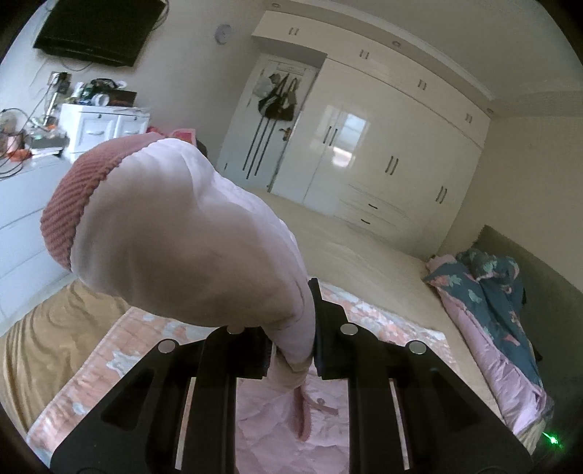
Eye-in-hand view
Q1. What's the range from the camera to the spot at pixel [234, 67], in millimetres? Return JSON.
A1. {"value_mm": 2169}

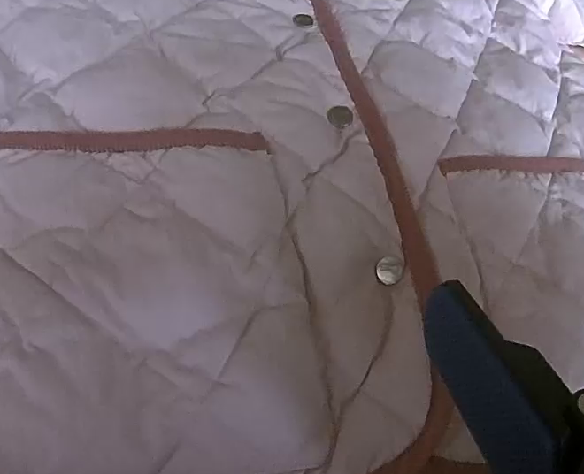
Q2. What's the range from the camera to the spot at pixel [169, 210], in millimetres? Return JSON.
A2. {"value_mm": 240}

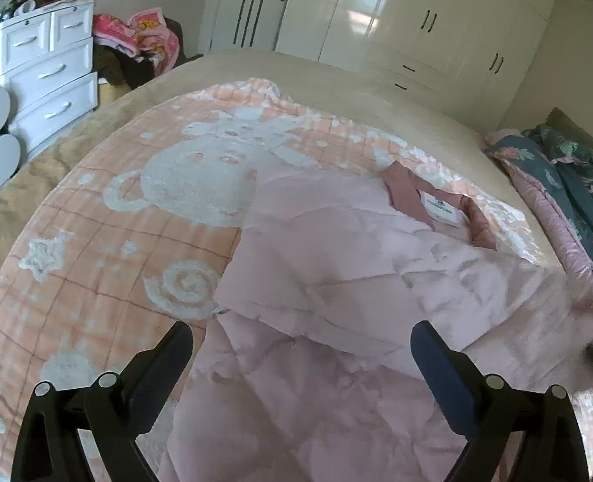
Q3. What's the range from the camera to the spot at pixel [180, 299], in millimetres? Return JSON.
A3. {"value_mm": 218}

